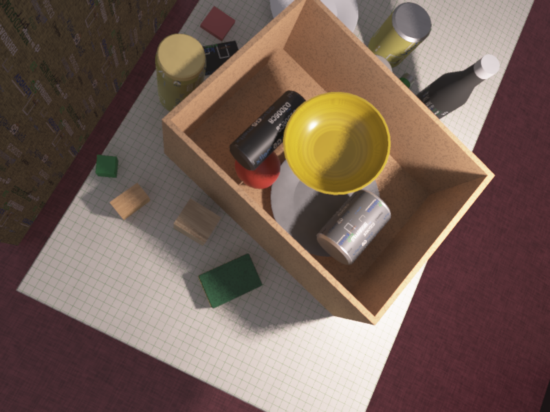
The real-world distance between the block at (106, 166) and the can at (353, 226) is approximately forty centimetres.
The distance separating the spot at pixel (271, 232) and the spot at pixel (377, 223) is roughly nineteen centimetres.
The direct distance between the spot at pixel (401, 17) and the spot at pixel (433, 242) works out to thirty-nine centimetres.
Seen from the camera, the spot at pixel (20, 318) lies at a depth of one hundred forty-nine centimetres.
The range from the camera to the block at (106, 166) is seventy-three centimetres.
Relative to the camera, the can at (353, 226) sits at a depth of seventy-three centimetres.
In this photo, of the spot at pixel (271, 232) and the spot at pixel (247, 72), the one closer to the camera is the spot at pixel (271, 232).
In this image, the depth of the spot at pixel (447, 151) is roughly seventy-three centimetres.
